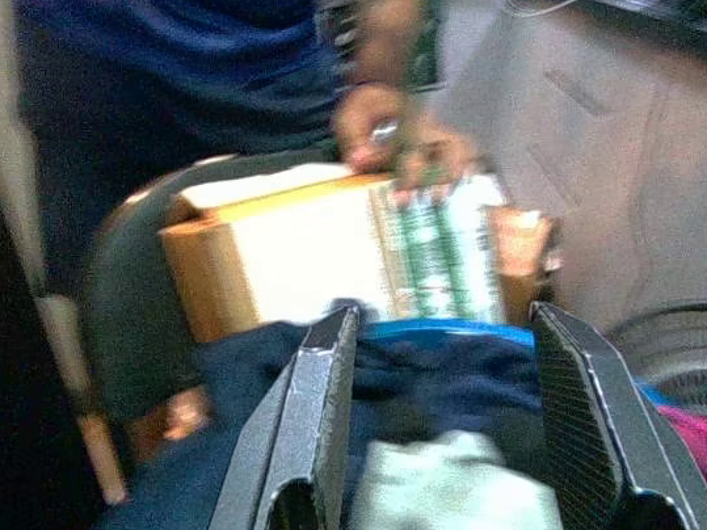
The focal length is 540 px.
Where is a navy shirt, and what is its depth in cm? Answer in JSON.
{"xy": [196, 15], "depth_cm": 51.0}
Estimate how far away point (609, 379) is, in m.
0.080
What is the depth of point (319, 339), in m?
0.089
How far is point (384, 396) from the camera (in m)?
0.341
